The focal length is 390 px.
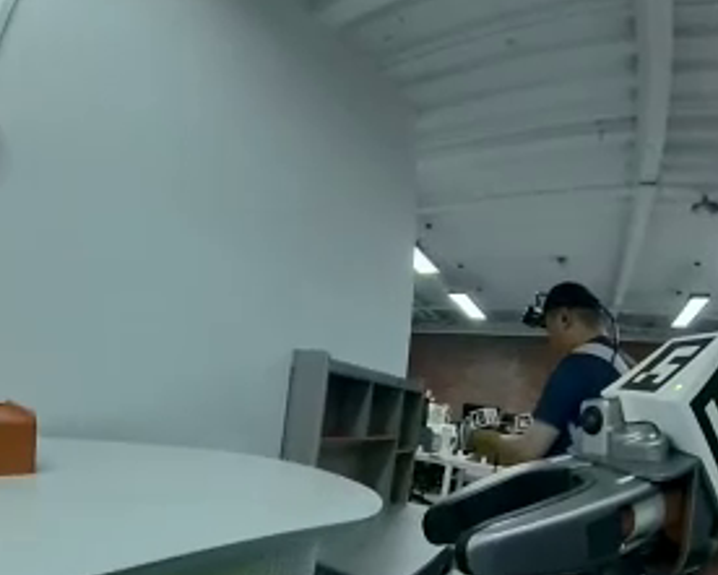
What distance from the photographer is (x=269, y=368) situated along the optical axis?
1148mm

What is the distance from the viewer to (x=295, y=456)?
1.16 meters

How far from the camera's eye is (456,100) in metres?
2.39

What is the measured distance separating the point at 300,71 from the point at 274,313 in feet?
2.99

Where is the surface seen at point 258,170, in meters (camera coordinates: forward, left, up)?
(1.188, 0.279, 0.357)

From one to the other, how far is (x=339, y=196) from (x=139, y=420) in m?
1.13

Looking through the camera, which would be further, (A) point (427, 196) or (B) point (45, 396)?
(A) point (427, 196)

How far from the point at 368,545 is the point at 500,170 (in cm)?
267.4

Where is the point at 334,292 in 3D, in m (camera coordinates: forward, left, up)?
(1.506, 0.089, -0.018)

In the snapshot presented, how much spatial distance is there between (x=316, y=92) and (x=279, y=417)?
1201mm

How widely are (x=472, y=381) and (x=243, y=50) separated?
16.519 ft

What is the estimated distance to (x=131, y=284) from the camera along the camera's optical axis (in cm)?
76.7

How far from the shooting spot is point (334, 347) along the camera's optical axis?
1481 mm

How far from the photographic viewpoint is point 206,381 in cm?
92.9

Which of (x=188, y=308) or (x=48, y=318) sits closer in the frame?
(x=48, y=318)

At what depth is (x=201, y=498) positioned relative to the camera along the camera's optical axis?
1.318 feet

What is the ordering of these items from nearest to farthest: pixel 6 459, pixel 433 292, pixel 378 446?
pixel 6 459
pixel 378 446
pixel 433 292

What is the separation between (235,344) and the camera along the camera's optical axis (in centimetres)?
103.2

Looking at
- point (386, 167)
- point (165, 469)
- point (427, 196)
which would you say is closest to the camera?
point (165, 469)

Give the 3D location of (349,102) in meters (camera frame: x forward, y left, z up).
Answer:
(1.760, 0.006, 0.789)

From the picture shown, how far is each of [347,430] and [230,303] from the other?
0.69m

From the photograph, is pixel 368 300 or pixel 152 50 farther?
pixel 368 300

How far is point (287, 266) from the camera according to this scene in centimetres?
126.6
